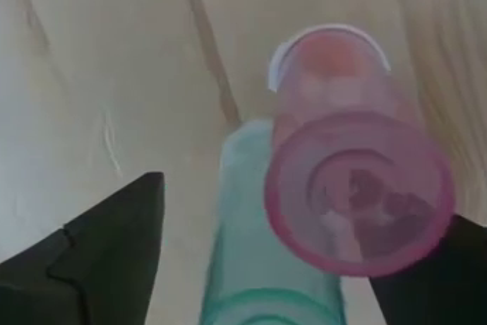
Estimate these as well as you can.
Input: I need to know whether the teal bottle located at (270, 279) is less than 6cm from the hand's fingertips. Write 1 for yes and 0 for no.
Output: 1
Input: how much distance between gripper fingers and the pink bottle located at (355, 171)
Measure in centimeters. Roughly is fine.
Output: 6
